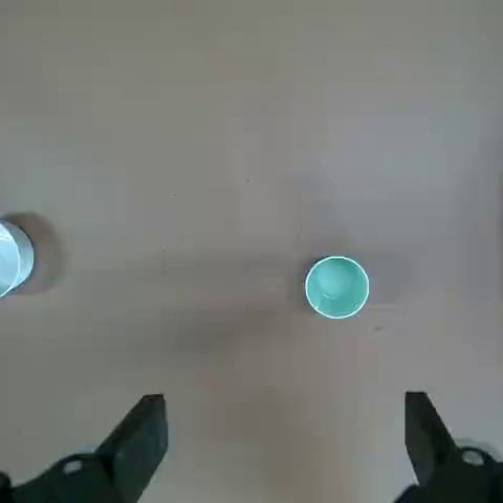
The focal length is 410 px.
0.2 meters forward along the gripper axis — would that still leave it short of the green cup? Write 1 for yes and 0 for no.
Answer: 1
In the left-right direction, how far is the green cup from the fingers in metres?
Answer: Right: 0.042 meters
